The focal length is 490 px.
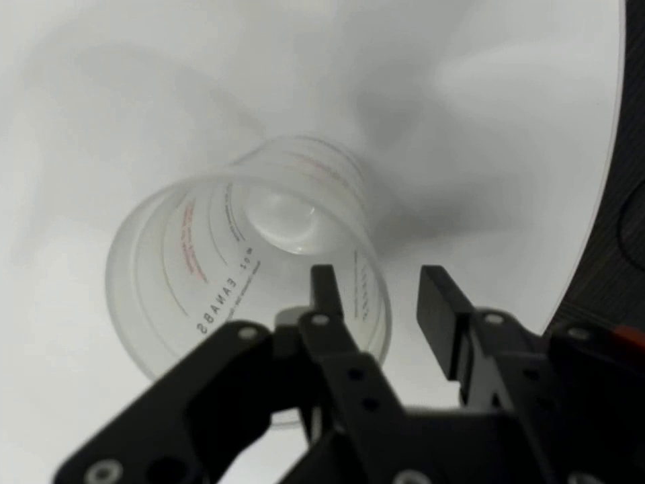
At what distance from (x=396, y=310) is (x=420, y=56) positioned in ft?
0.447

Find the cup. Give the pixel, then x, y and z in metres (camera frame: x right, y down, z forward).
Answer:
(242, 269), at (-0.040, 0.014, 0.245)

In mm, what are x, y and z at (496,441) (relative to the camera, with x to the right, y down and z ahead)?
(31, 36, 90)

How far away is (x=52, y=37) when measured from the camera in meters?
0.238

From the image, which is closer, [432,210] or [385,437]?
[385,437]

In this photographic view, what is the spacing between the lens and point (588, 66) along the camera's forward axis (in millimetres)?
223

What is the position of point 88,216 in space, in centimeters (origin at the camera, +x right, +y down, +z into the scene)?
(-13.7, -1.5, 27.9)

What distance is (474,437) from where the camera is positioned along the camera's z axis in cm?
9.1

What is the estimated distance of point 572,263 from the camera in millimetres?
263

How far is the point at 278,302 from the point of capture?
25.4 cm

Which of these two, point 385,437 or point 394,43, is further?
point 394,43

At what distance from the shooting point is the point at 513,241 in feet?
0.852

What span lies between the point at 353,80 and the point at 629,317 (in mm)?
1086

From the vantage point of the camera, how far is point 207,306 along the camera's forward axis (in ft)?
0.685

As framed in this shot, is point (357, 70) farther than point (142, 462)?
Yes

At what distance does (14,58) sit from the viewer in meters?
0.244

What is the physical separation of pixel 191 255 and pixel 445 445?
0.145 meters

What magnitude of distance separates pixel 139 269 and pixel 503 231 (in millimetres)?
179
